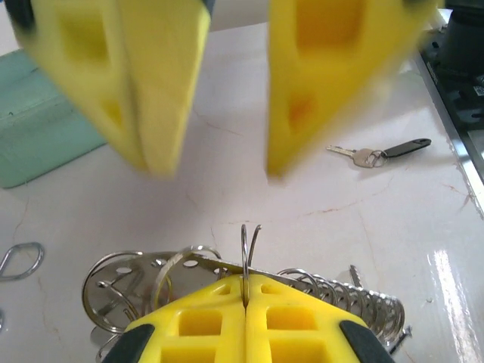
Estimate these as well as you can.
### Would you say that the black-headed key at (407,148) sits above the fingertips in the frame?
yes

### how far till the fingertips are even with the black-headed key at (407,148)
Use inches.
approx. 8.1 inches

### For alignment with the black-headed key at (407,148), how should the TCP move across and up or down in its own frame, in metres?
0.158 metres to the right, 0.024 metres down

